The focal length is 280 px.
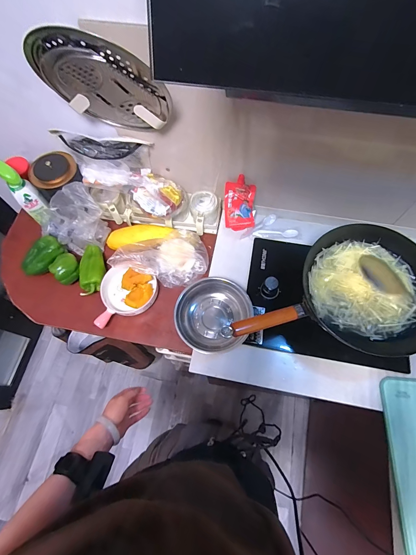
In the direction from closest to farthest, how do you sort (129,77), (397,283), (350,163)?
(129,77), (397,283), (350,163)

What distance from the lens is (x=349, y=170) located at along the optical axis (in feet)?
2.759

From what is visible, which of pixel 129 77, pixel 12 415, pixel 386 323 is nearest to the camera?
pixel 129 77

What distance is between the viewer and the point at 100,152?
0.684 meters

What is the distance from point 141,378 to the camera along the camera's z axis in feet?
4.469

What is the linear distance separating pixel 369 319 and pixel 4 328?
4.496 feet

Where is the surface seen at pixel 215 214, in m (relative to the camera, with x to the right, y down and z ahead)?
(0.023, -0.192, 0.842)

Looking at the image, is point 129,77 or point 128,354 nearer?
point 129,77

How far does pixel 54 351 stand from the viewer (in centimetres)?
139.5

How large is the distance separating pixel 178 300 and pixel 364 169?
0.671 m

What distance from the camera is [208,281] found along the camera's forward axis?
29.81 inches

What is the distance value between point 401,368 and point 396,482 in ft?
0.805

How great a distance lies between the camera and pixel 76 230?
0.752 m

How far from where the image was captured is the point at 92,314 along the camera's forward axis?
79.2cm

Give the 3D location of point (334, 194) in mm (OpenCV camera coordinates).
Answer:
(401, -261, 876)

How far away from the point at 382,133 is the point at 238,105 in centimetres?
46.1

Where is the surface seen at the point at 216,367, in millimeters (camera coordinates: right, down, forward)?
(23, 229, 704)

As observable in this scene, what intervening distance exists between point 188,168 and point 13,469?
146.3cm

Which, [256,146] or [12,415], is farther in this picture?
[12,415]

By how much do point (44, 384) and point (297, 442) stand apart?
4.009ft

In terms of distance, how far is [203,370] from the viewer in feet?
2.316

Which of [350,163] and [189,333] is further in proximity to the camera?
[350,163]

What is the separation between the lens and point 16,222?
86.6 centimetres
